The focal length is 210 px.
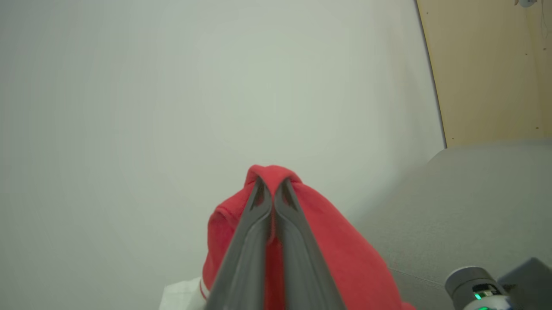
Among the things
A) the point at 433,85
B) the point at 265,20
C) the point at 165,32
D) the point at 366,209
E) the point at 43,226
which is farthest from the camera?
the point at 433,85

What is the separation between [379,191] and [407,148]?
0.358 metres

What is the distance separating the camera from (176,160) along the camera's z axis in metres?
0.617

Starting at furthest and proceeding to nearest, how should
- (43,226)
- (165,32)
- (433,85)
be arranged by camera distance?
(433,85) → (165,32) → (43,226)

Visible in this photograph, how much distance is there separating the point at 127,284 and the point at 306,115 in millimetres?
798

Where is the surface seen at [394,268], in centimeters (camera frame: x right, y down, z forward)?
(29.0, 28.8, 50.2)

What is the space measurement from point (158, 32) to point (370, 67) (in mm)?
986

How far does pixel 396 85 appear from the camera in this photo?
1215 millimetres

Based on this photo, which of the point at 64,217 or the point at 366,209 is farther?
the point at 366,209

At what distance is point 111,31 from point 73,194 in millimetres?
435

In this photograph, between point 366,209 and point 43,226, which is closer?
point 43,226

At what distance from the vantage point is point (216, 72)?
2.260 ft

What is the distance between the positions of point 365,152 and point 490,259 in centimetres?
67.8

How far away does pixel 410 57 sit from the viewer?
131.0 centimetres

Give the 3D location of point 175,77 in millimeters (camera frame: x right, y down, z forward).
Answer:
(-299, -218, 624)

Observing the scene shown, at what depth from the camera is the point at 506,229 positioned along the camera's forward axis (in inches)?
18.52

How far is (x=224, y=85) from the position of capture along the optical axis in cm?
70.1

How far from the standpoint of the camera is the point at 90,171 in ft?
1.679

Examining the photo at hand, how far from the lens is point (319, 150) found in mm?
903

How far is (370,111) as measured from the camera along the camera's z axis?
1081 millimetres

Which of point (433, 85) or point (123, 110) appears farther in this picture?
point (433, 85)

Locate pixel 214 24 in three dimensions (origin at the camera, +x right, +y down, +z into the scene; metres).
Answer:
(-0.202, -0.420, 0.690)

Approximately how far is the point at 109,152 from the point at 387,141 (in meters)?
1.207
